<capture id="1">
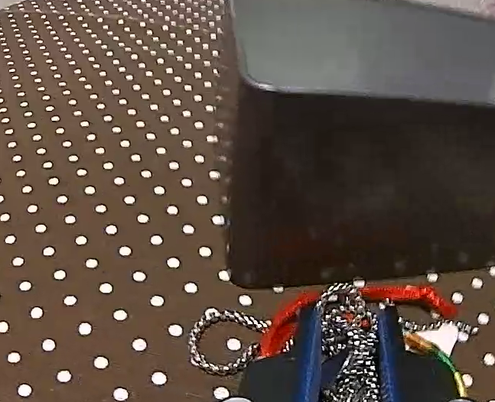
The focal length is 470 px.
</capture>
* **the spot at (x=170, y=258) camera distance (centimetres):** 15.1
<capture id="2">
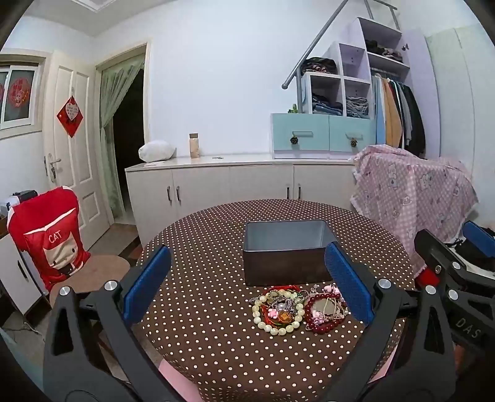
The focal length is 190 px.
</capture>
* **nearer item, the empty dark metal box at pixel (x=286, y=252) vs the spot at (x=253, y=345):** spot at (x=253, y=345)
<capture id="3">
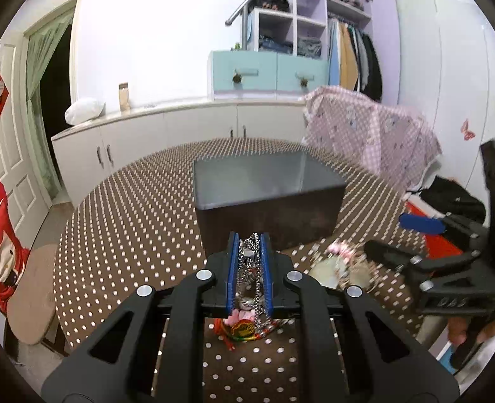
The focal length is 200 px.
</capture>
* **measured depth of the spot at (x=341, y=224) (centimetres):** 22.0
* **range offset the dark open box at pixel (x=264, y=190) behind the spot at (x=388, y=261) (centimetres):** 5.3
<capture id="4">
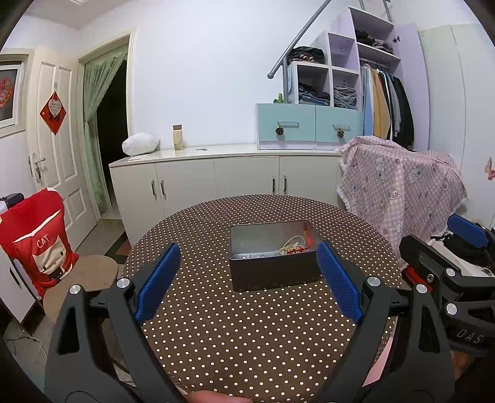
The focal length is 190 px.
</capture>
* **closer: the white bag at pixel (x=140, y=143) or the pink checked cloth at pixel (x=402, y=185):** pink checked cloth
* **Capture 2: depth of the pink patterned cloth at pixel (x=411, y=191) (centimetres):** 61.2
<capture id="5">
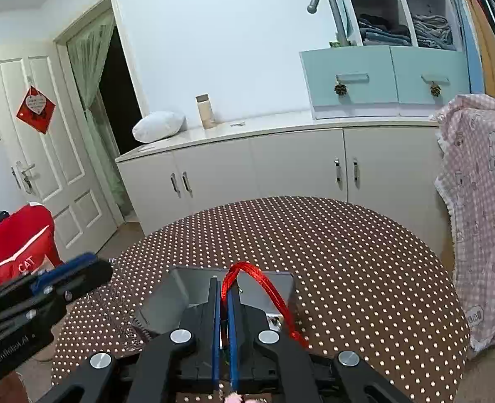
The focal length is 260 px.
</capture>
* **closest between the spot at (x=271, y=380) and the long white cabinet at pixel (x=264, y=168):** spot at (x=271, y=380)
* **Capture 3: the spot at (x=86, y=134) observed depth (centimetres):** 73.7
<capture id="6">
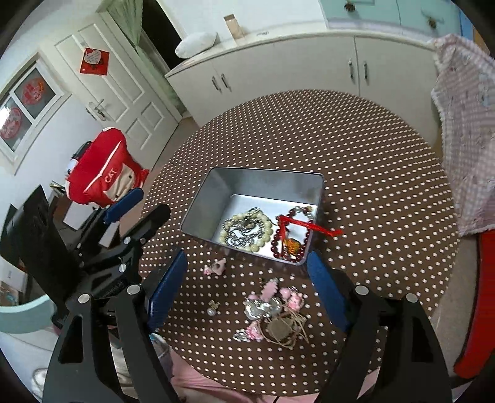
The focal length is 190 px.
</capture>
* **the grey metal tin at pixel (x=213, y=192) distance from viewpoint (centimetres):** 25.2
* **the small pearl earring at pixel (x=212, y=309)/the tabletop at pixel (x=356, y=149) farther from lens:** tabletop
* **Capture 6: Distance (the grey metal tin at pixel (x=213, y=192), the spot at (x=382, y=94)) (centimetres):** 91.9
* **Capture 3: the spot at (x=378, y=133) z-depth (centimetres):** 64.4
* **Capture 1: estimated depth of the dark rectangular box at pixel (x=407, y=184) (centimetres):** 12.3
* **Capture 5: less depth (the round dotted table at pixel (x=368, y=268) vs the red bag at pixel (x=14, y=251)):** round dotted table
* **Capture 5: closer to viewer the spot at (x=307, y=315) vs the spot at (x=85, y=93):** spot at (x=307, y=315)
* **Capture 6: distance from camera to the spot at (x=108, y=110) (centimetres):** 127.6
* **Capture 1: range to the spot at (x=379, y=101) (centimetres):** 10.5
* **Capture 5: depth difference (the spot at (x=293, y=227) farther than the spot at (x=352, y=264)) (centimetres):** 11.3
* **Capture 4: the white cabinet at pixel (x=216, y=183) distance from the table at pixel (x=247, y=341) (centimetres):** 98.3
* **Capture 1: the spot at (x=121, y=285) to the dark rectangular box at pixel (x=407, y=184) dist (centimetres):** 9.0
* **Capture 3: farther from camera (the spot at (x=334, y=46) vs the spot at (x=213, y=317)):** spot at (x=334, y=46)
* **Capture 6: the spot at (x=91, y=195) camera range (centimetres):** 74.4
